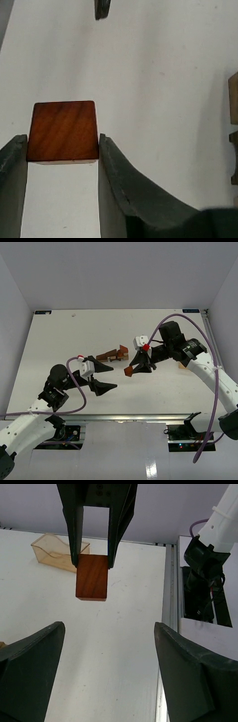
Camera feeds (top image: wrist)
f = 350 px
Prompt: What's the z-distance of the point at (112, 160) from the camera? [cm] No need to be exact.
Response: about 11 cm

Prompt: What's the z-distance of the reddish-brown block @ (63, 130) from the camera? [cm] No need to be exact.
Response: about 15 cm

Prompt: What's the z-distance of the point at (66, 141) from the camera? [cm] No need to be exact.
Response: about 15 cm

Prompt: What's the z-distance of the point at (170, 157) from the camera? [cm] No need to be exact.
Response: about 42 cm

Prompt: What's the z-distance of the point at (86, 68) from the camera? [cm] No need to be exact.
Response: about 43 cm

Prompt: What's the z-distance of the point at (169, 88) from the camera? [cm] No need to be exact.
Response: about 44 cm

